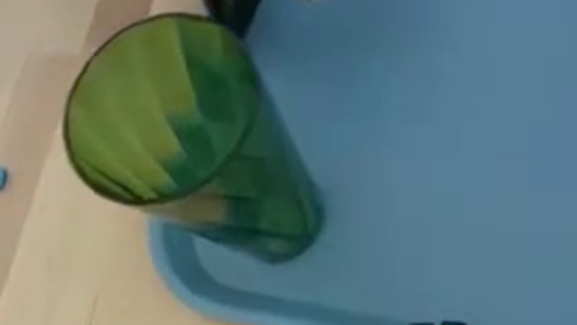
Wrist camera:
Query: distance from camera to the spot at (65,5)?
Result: approx. 56.7 cm
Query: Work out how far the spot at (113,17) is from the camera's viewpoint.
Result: approx. 54.7 cm
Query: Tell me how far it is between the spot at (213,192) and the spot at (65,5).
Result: approx. 33.4 cm
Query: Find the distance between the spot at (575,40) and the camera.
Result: approx. 43.0 cm
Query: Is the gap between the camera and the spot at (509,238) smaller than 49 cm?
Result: yes
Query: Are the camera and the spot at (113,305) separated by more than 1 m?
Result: no
